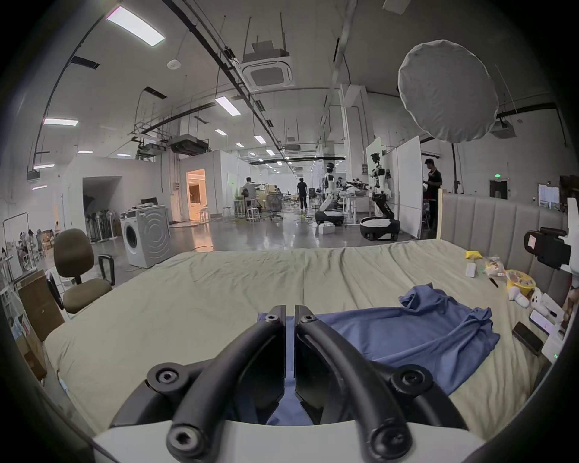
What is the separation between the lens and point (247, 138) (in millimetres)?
6972

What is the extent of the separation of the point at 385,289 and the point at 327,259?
37.0cm

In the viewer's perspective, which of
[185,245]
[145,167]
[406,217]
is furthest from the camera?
[145,167]

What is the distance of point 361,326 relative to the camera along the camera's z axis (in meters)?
0.384

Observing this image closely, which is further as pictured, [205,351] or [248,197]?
[248,197]

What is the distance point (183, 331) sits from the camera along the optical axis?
37.3cm

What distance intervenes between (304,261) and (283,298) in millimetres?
338

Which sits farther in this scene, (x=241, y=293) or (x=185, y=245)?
(x=185, y=245)

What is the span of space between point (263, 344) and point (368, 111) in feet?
24.020

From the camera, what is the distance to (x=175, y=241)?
3.699m

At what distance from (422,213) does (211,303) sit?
9.943 ft

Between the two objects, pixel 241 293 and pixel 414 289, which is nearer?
pixel 414 289

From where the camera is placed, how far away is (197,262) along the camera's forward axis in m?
0.909

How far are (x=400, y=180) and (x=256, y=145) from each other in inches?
253.72

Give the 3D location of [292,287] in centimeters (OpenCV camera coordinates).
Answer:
(0.9, 20.8, 62.8)

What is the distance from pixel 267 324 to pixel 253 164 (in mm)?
7778

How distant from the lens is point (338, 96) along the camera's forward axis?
511.5 cm

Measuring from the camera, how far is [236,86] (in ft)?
9.913

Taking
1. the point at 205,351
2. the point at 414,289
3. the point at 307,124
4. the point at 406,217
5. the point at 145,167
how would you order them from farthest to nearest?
the point at 307,124, the point at 145,167, the point at 406,217, the point at 414,289, the point at 205,351

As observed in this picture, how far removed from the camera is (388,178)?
8.467 ft

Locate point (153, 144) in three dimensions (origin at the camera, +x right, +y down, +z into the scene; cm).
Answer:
(-553.2, -357.5, 491.2)

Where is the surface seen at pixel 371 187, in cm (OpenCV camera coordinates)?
(133.6, -73.4, 256.5)

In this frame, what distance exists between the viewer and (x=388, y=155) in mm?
3378
